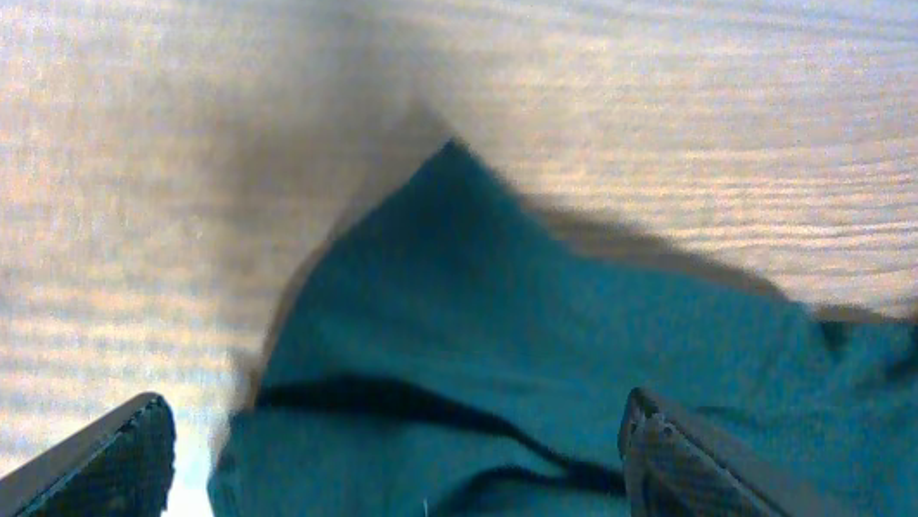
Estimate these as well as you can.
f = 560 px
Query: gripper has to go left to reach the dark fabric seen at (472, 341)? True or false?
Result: false
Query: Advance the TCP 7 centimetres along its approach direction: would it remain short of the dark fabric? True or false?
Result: true
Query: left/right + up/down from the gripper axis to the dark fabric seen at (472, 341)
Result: right: 3.5 centimetres, then down: 7.1 centimetres
